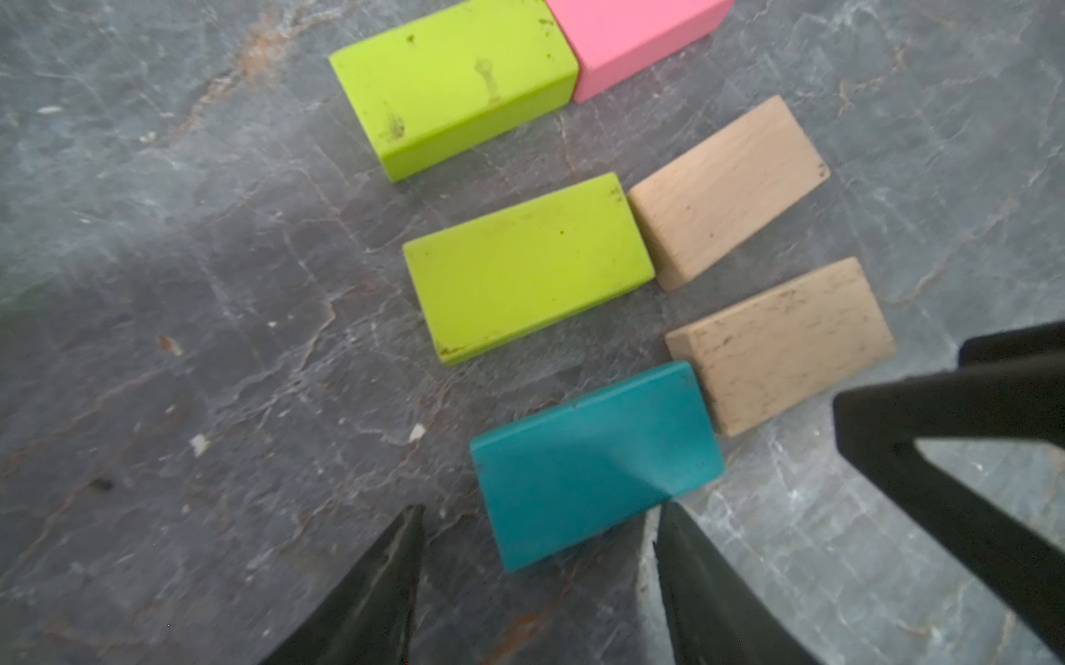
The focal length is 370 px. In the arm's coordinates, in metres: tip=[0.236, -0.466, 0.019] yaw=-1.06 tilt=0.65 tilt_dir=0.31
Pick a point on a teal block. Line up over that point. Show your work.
Teal block: at (593, 460)
Where the gripper would land: (537, 532)
Offset right in the picture ≈ 0.013 m
Offset up in the picture ≈ 0.017 m
Picture right, in the arm's axes = (cos(yaw), sin(yaw)) = (cos(-1.06), sin(-1.06)) = (0.489, -0.872)
Picture up, in the arm's axes = (-sin(yaw), cos(yaw)) = (0.872, 0.489)
Move = offset right × picture right + offset up × picture up = 0.013 × (0.489, -0.872) + 0.017 × (0.872, 0.489) = (0.021, -0.003) m
Goal = tip + move = (0.236, -0.466) + (0.021, -0.003) = (0.257, -0.469) m
Length of the move = √(0.021² + (-0.003)²) = 0.021 m
Lined up to begin with (within 0.02 m)? 0.021 ≥ 0.02, so no
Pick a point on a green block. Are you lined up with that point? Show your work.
Green block: at (449, 79)
Where the gripper would land: (537, 532)
Offset right in the picture ≈ -0.026 m
Offset up in the picture ≈ 0.110 m
Picture right, in the arm's axes = (cos(yaw), sin(yaw)) = (cos(-1.06), sin(-1.06)) = (0.489, -0.872)
Picture up, in the arm's axes = (-sin(yaw), cos(yaw)) = (0.872, 0.489)
Move = offset right × picture right + offset up × picture up = -0.026 × (0.489, -0.872) + 0.110 × (0.872, 0.489) = (0.083, 0.076) m
Goal = tip + move = (0.236, -0.466) + (0.083, 0.076) = (0.319, -0.390) m
Length of the move = √(0.083² + 0.076²) = 0.113 m
Lined up (within 0.02 m)? 0.113 ≥ 0.02, so no
